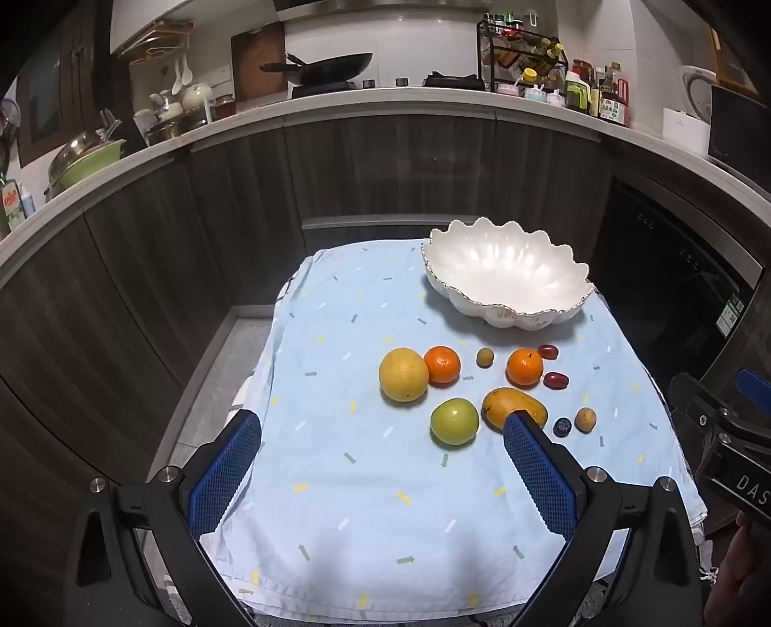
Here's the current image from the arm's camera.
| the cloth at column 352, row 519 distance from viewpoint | 229 mm |
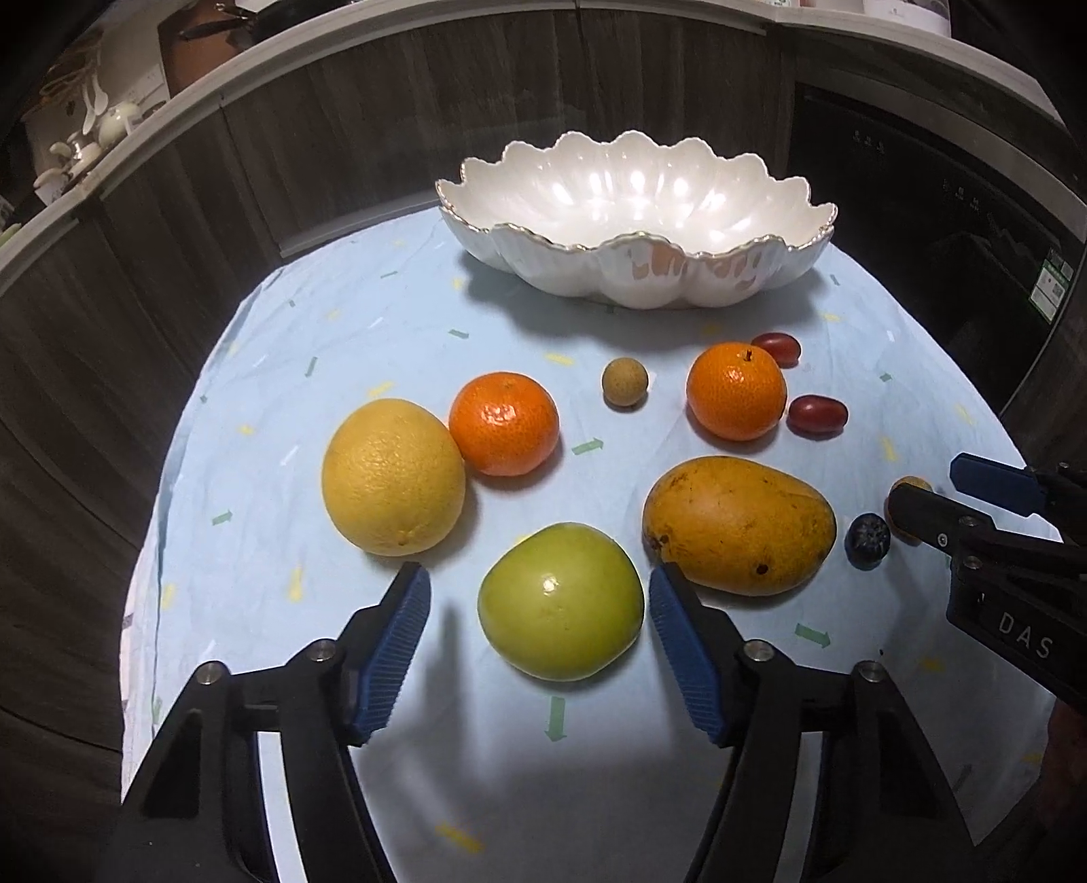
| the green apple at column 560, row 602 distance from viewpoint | 101 mm |
